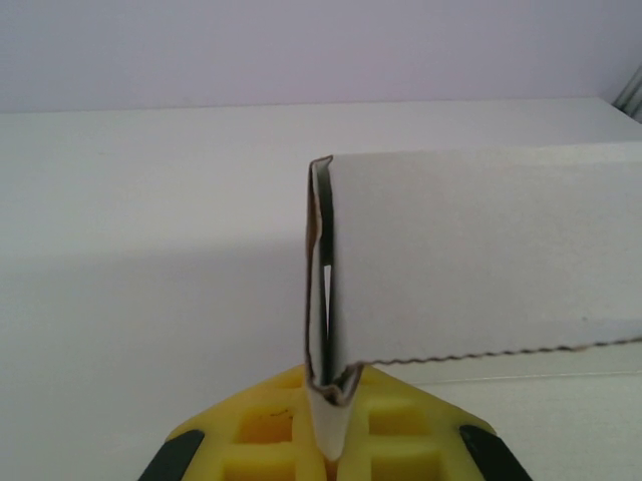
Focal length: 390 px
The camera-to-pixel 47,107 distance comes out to 19 inches.
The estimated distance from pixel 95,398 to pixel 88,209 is 7 inches.
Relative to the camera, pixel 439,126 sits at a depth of 21 inches.
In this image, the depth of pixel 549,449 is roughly 9 inches.
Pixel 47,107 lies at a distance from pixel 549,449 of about 23 inches.
